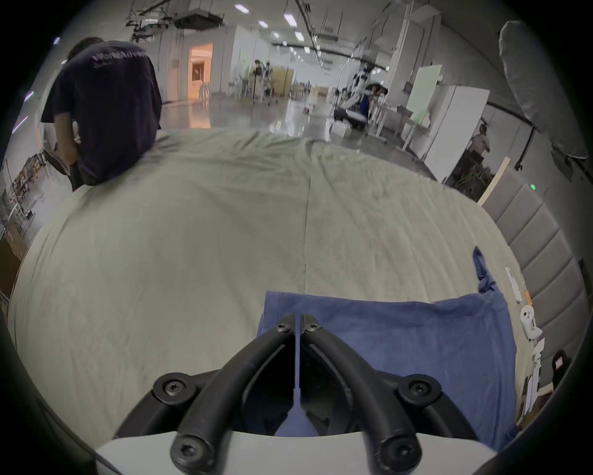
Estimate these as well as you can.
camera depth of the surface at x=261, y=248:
9.3 in
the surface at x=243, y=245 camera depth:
9.2 in
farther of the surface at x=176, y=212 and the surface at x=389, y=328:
the surface at x=176, y=212
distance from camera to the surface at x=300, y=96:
184.5 in
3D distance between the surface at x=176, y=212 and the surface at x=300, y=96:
256.0 in
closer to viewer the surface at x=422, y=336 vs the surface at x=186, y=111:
the surface at x=422, y=336
